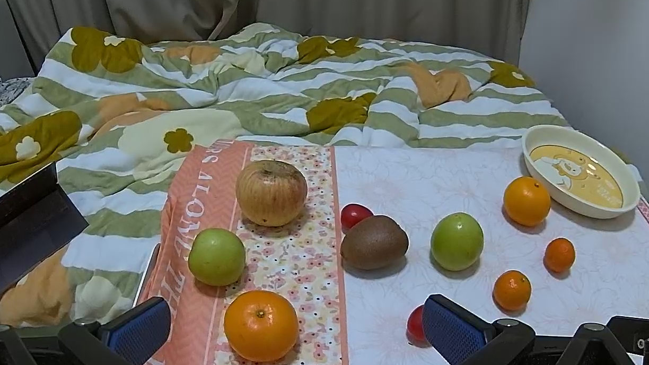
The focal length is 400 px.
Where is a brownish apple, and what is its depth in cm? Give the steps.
Location: (272, 192)
Edge pixels: (235, 193), (307, 193)
Size in the image = 307 - 235 = 72 px
Actual size ≈ 7.1 cm
Depth = focal length × actual size / size in the image = 400 × 7.1 / 72 = 39.4 cm
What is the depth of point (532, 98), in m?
1.005
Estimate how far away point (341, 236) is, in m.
0.405
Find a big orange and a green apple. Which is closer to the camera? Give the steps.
Big orange: pixel (261, 324), depth ≈ 28.4 cm
Green apple: pixel (216, 255), depth ≈ 33.3 cm
Comparison: 28.4 < 33.3
Closer to the camera: big orange
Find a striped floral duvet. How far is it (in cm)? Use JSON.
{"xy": [244, 95], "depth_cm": 101.9}
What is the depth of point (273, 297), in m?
0.301
